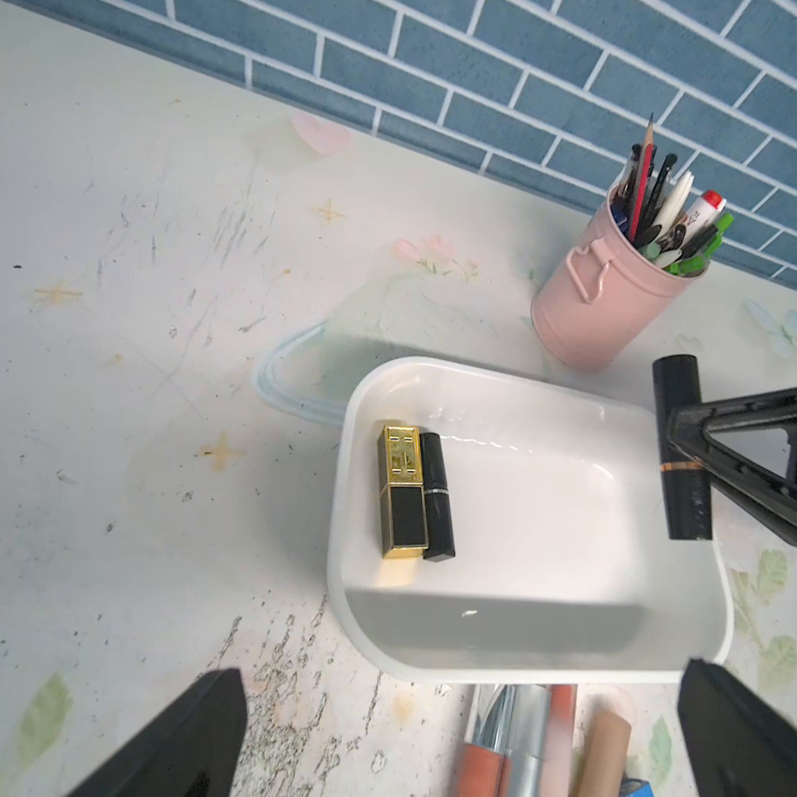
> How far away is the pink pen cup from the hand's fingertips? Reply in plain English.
That's about 31.4 centimeters.
